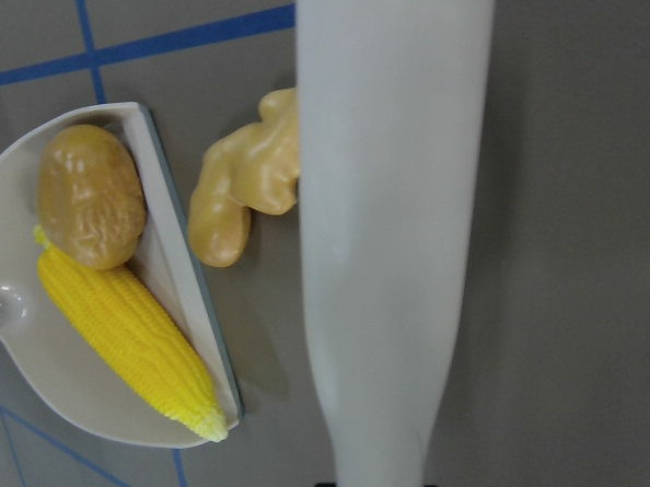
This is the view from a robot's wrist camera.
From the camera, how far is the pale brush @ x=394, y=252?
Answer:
0.122 metres
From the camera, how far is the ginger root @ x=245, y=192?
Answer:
0.248 metres
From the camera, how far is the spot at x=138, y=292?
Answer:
0.358 metres
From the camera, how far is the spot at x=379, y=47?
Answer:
0.112 metres
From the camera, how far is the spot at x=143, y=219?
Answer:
0.334 metres
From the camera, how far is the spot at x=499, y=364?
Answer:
0.226 metres
